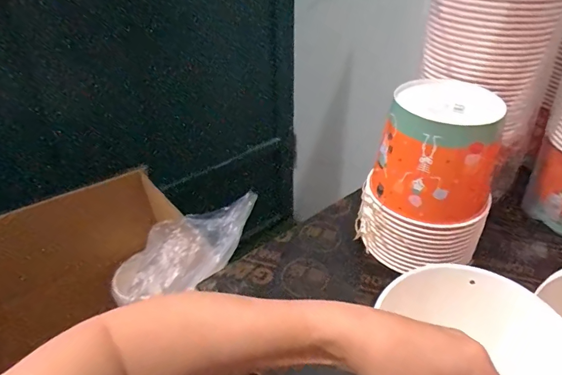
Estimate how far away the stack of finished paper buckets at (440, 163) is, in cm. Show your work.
Endpoints: (464, 82), (402, 273)
Real size ≈ 27.1 cm
Size in the image = √((464 - 402)² + (273 - 82)²) = 201 px
Focal length ≈ 400 px
Depth = focal length × real size / size in the image = 400 × 27.1 / 201 = 53.9 cm
